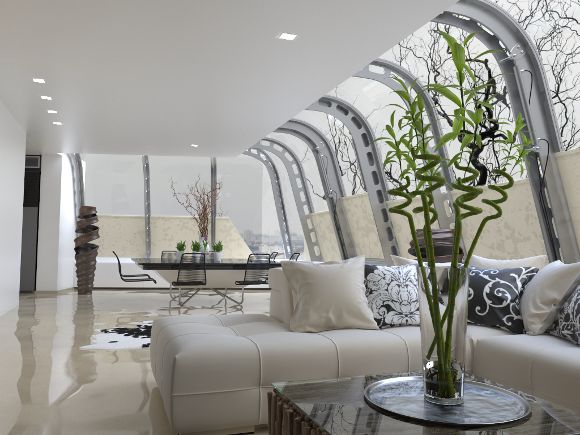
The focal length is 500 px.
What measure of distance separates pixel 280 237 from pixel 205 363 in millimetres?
9812

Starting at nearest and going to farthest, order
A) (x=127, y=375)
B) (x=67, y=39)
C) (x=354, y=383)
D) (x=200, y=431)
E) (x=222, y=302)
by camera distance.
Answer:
(x=354, y=383)
(x=200, y=431)
(x=127, y=375)
(x=67, y=39)
(x=222, y=302)

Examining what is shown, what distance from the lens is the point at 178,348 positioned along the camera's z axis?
268cm

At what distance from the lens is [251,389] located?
2.66 metres

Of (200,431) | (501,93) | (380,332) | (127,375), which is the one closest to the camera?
(200,431)

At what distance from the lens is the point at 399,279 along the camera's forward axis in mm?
3488

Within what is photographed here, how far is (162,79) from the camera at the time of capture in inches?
225

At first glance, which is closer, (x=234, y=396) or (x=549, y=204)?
(x=234, y=396)

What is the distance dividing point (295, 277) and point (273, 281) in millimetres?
542

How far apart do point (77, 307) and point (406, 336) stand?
655 cm

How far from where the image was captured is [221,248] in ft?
30.0

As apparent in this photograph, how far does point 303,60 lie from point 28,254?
811 cm

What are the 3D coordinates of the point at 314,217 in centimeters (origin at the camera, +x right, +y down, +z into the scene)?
(50, -1, 1043)

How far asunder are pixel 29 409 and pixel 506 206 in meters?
4.76

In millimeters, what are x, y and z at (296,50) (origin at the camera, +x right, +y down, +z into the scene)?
(62, -1605, 4817)

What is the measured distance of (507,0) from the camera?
14.5 feet

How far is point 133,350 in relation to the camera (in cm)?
484

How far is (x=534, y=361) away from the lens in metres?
2.70

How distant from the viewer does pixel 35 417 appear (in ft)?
9.63

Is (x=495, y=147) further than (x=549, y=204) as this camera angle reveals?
Yes

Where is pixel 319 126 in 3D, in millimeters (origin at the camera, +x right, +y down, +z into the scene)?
(517, -1590, 8732)

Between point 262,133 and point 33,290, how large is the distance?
6.02 meters

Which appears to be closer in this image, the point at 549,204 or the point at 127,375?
the point at 127,375
